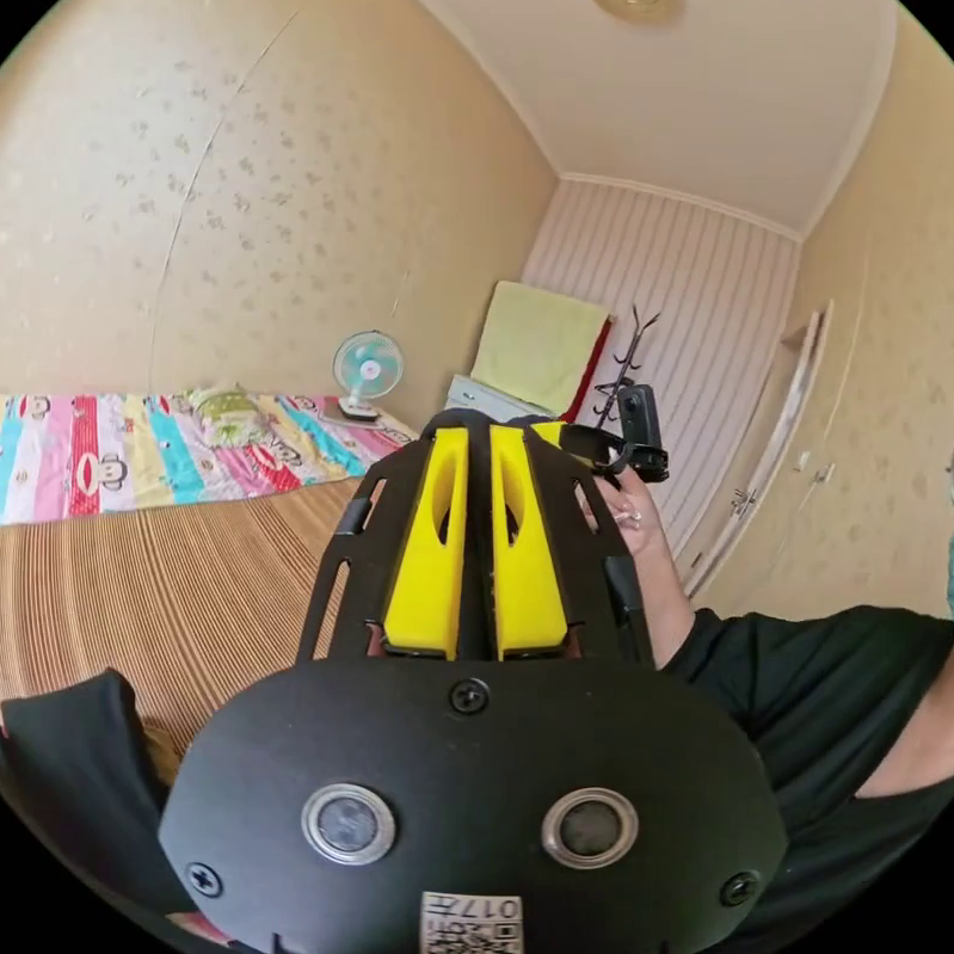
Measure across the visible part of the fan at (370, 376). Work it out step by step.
Real size: about 46.8 cm
Edge pixels: (334, 376), (400, 376)
Size in pixels = 400 - 334 = 66 px
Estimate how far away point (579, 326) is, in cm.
312.4
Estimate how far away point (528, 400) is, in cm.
342.7
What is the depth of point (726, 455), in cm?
292.4
